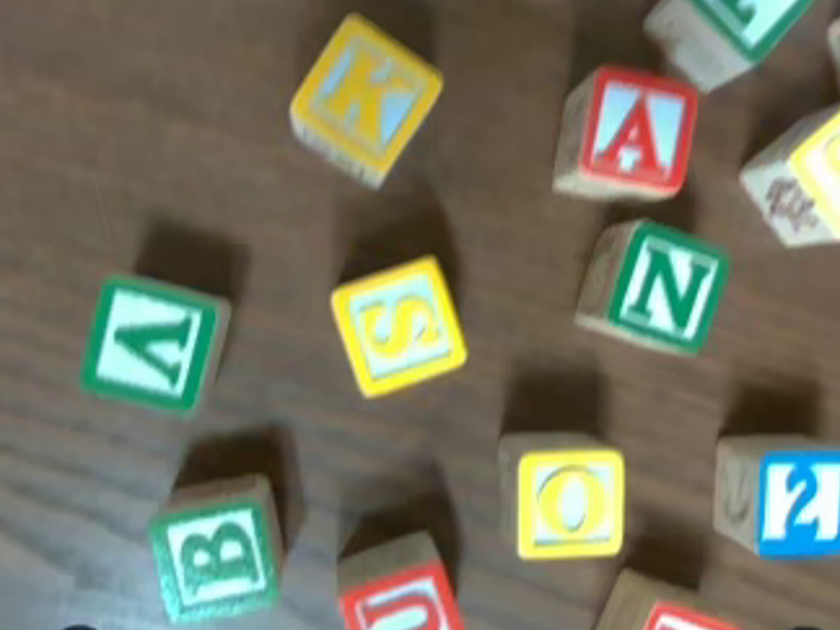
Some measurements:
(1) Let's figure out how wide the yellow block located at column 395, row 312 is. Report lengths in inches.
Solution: About 1.2 in.
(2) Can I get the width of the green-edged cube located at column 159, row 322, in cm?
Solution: About 3.1 cm.
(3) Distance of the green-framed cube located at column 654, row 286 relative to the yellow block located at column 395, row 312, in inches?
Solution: About 2.8 in.
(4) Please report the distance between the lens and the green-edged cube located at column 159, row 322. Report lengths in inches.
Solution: About 8.6 in.
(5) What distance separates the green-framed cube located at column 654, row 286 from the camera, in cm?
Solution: About 23.2 cm.
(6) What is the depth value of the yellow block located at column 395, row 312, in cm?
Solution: About 22.4 cm.
